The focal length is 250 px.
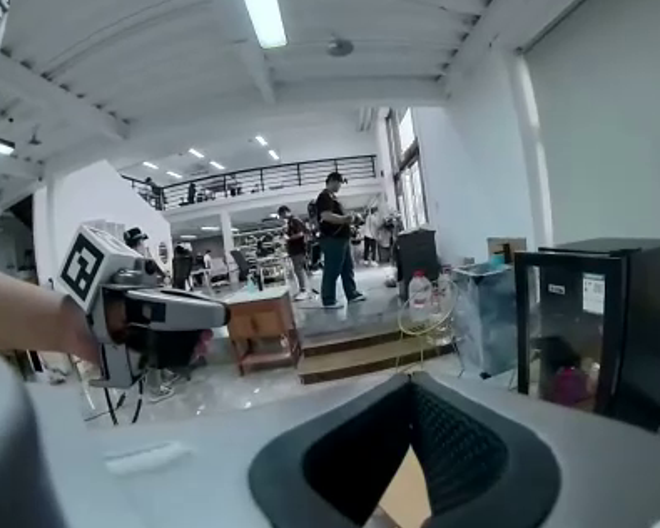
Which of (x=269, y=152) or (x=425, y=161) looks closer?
(x=425, y=161)

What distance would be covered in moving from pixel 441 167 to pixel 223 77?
270.0 centimetres

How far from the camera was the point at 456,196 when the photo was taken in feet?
8.71

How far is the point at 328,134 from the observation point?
5029 millimetres

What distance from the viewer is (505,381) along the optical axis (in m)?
1.45

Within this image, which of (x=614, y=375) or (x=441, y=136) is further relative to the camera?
(x=441, y=136)

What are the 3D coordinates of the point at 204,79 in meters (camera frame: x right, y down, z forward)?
(-1.312, -1.704, 2.122)

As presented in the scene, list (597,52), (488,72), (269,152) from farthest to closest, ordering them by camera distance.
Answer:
1. (269,152)
2. (488,72)
3. (597,52)

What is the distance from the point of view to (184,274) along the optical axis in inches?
142.32

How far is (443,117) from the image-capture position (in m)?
2.58

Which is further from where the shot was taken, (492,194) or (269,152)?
(269,152)

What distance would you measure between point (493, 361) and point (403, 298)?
171.5 cm

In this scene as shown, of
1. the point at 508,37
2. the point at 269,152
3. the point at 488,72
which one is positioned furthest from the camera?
the point at 269,152

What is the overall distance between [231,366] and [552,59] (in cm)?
406.2

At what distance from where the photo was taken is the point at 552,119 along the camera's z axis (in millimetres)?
1182

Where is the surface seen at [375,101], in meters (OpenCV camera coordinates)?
(0.399, -1.762, 2.419)

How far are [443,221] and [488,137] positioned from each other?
60.04 inches

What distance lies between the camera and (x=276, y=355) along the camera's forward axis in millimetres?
2618

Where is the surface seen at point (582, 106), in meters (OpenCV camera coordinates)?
(1.510, -1.026, 0.895)

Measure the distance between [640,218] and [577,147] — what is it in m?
0.65

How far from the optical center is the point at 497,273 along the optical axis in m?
1.48

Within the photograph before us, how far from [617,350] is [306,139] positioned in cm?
562.6

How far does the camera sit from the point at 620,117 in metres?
0.66
